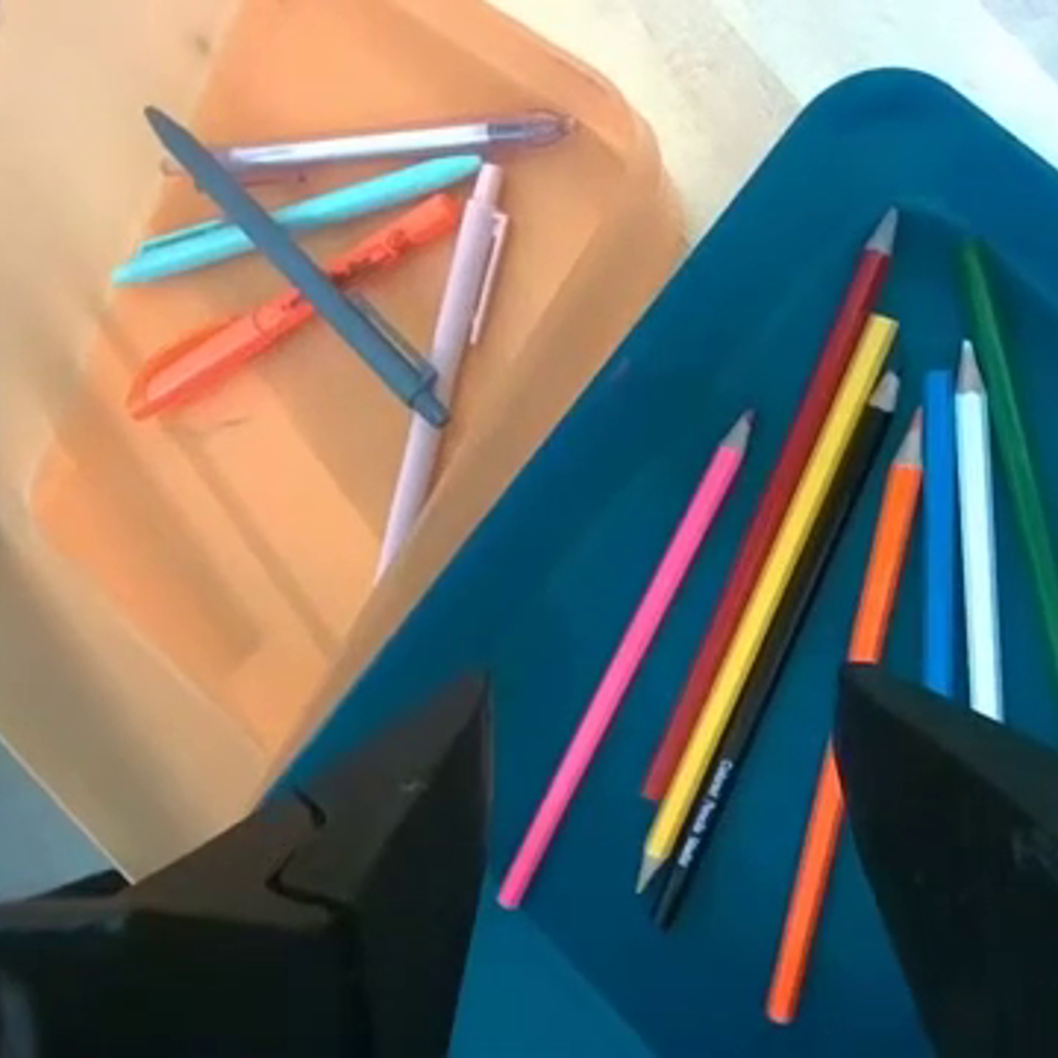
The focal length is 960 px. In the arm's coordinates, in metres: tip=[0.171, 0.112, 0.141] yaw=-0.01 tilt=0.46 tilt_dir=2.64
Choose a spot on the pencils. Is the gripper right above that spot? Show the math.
Pencils: pixel (806, 580)
Going straight down, the gripper lands at: (843, 527)
Offset right in the image ≈ -0.009 m
Offset up in the image ≈ -0.014 m
Image right, in the arm's axes = (cos(yaw), sin(yaw)) = (cos(-0.01), sin(-0.01)) = (1.000, -0.010)
Image up, in the arm's axes = (-sin(yaw), cos(yaw)) = (0.010, 1.000)
Move = offset right × image right + offset up × image up = -0.009 × (1.000, -0.010) + (-0.014) × (0.010, 1.000) = (-0.009, -0.014) m
Target = tip + move = (0.171, 0.112) + (-0.009, -0.014) = (0.162, 0.098) m
Length of the move = √((-0.009)² + (-0.014)²) = 0.017 m
Lined up (within 0.02 m)? 0.017 < 0.02, so yes
